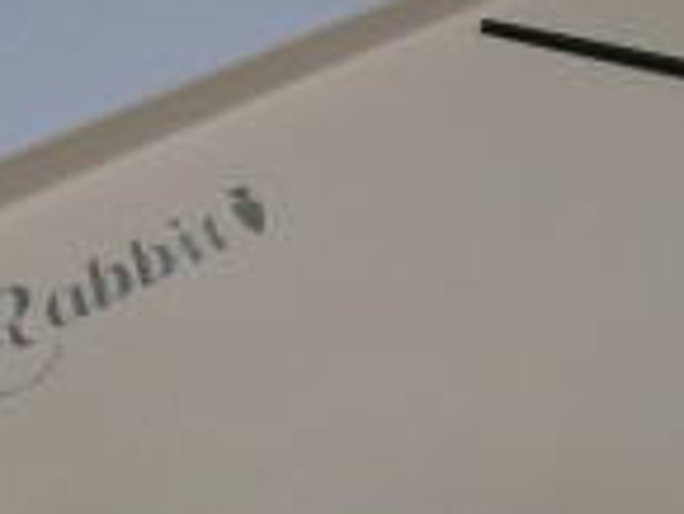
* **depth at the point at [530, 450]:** 231 mm
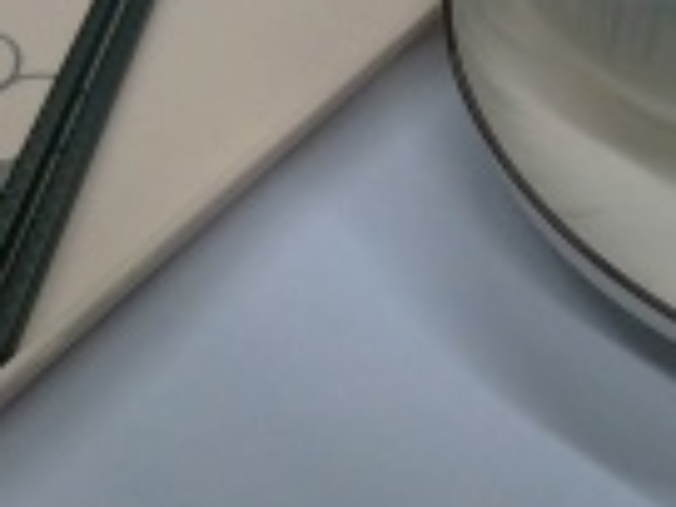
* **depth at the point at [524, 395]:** 209 mm
